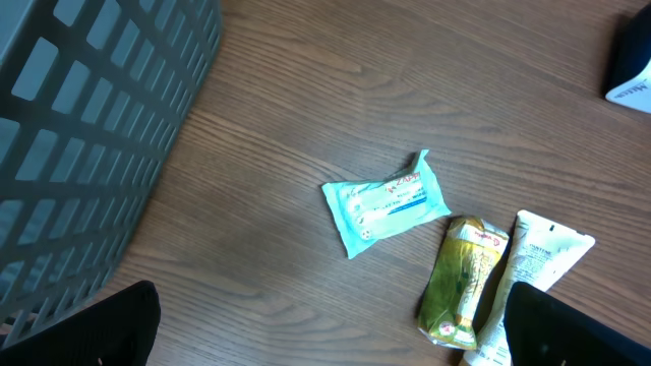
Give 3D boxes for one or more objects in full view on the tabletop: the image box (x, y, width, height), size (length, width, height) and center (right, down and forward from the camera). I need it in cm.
1. light blue tissue packet: [322, 149, 129, 110], [12.3, 8.1, 3.5], [6.9, 2.1, 36.4] cm

